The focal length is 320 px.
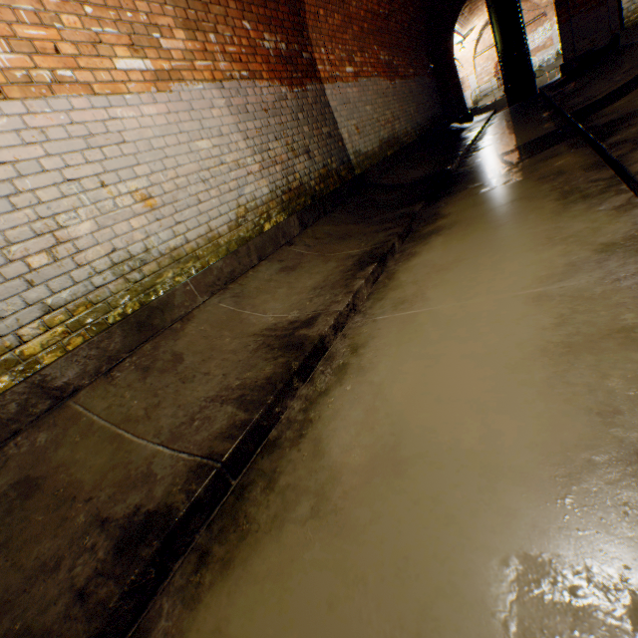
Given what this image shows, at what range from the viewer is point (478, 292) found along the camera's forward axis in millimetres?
1805

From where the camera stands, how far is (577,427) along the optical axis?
921mm

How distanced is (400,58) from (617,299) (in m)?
10.8

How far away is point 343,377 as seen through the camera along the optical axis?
1700mm

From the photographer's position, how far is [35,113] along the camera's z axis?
2.23m

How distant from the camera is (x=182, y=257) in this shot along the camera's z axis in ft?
9.71

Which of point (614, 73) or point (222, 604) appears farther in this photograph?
point (614, 73)

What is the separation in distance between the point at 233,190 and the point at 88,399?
2.54 metres

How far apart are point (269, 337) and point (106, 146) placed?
2.07 meters

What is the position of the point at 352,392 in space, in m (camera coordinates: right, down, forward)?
(0.16, 0.36, 1.55)

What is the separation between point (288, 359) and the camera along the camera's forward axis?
1889mm

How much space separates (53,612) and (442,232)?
337cm

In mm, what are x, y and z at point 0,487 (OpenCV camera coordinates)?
(-1569, 832, 1571)

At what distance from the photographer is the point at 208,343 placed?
2398mm

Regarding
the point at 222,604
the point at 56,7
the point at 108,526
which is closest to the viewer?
the point at 222,604

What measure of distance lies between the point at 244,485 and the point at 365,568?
0.65 meters

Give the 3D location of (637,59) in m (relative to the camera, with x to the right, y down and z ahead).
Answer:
(4.89, -3.99, 4.90)

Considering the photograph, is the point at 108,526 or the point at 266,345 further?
the point at 266,345

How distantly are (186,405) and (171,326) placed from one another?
936 mm

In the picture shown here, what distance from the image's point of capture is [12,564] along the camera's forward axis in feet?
4.19

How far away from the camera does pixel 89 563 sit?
1.16m

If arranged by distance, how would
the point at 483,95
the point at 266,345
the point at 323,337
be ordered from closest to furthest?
the point at 323,337, the point at 266,345, the point at 483,95

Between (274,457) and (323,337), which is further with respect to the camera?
(323,337)
